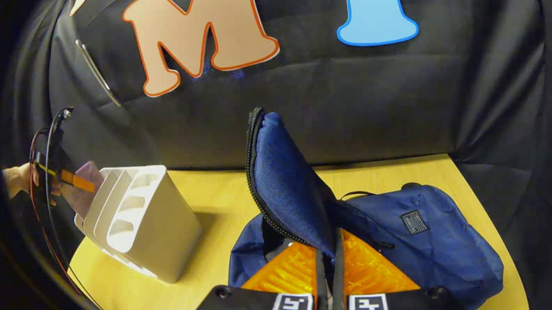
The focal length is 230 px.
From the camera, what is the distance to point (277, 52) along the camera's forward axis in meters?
0.393

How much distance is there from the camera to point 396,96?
39.4cm

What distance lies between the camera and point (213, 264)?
1.310ft

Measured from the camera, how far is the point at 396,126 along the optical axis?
0.442 metres

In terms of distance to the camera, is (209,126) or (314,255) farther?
(209,126)

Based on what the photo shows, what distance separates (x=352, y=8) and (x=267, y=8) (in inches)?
6.22

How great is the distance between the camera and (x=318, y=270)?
93mm

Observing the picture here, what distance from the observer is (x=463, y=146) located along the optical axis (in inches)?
16.47

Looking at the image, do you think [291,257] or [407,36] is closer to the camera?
[291,257]

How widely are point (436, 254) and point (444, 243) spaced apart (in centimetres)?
2.5

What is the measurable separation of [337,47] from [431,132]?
1.035ft

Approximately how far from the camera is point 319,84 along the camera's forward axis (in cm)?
41.9

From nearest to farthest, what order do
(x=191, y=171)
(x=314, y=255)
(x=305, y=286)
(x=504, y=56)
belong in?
(x=305, y=286) < (x=314, y=255) < (x=504, y=56) < (x=191, y=171)

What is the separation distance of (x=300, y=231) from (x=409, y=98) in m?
0.417

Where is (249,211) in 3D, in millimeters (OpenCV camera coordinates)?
(-67, 152, 519)

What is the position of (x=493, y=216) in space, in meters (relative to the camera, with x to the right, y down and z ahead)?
(0.553, 0.209, 0.362)

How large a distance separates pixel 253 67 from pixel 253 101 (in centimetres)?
8.8

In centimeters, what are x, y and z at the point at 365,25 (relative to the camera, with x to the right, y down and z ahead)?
(14.8, -26.9, 31.9)

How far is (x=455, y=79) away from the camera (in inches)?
12.95

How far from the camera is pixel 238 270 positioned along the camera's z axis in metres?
0.320

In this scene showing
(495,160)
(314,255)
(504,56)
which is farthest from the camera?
(495,160)

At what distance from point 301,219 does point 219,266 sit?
0.375 m

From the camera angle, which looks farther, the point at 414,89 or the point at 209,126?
the point at 209,126
